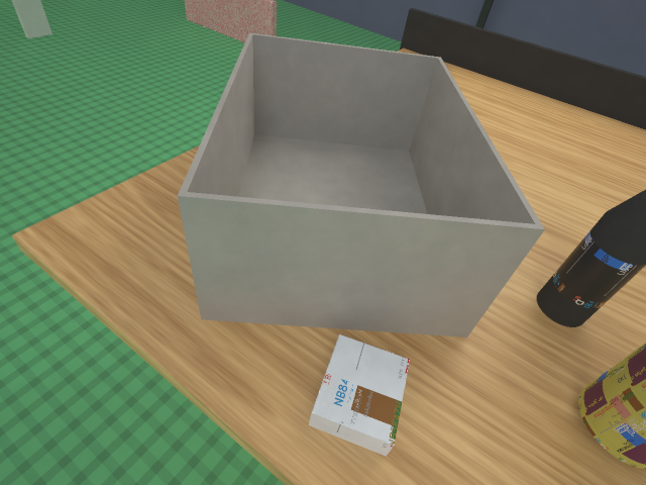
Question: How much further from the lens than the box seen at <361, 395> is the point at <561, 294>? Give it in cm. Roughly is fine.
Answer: 11

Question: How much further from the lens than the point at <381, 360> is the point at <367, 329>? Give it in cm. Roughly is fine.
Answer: 6

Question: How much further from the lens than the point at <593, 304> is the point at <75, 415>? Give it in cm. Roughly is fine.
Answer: 49

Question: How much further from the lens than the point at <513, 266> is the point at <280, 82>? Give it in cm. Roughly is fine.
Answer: 27

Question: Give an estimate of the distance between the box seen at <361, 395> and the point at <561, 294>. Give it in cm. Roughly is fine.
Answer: 28

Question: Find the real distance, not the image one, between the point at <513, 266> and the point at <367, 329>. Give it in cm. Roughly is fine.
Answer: 16

